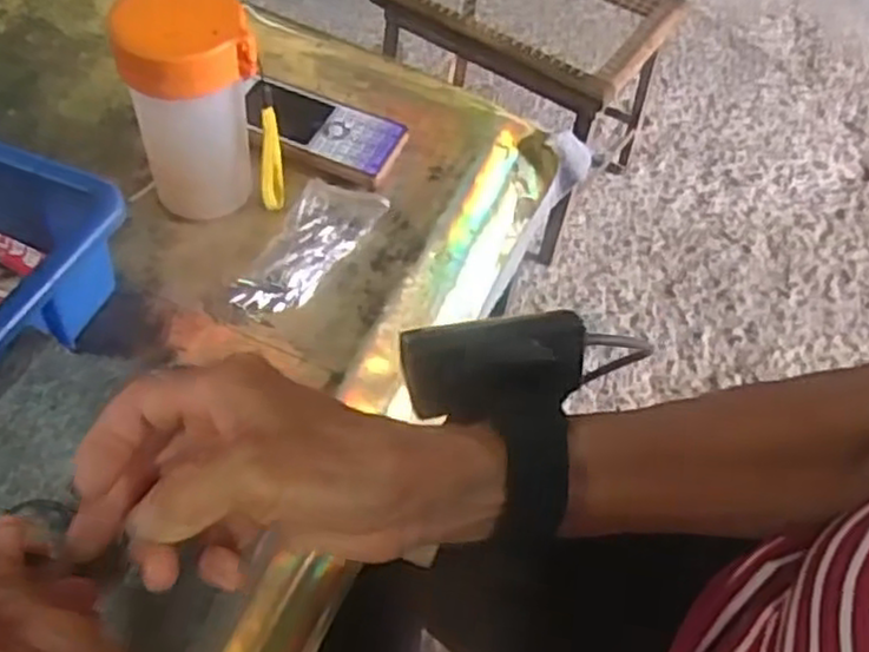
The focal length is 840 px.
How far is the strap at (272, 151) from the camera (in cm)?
49.8
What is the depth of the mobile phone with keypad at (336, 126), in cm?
55.8
